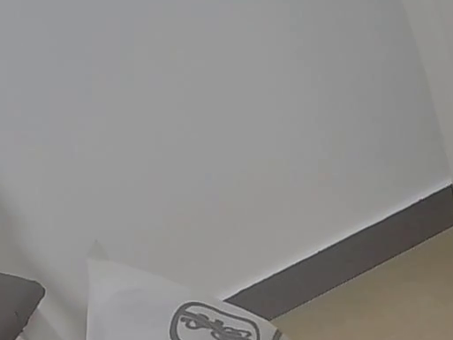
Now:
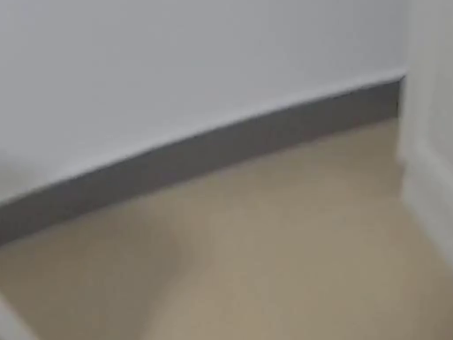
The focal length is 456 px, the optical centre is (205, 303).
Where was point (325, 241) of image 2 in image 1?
out of view
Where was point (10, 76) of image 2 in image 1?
[113, 242]
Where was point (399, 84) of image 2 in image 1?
[451, 189]
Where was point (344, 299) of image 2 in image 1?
out of view
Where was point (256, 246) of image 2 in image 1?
out of view
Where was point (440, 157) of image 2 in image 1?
out of view
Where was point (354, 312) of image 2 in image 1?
out of view
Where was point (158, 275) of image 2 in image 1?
out of view
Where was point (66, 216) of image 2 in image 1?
out of view
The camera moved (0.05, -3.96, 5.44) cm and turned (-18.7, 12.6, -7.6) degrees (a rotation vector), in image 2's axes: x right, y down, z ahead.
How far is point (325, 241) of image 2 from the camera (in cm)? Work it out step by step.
Same point in image 1: out of view, so can't triangulate
Estimated depth ≈ 69.4 cm
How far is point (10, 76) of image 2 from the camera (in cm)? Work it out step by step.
Same point in image 1: (113, 242)
Lens distortion: too large to triangulate
Estimated depth ≈ 62.4 cm
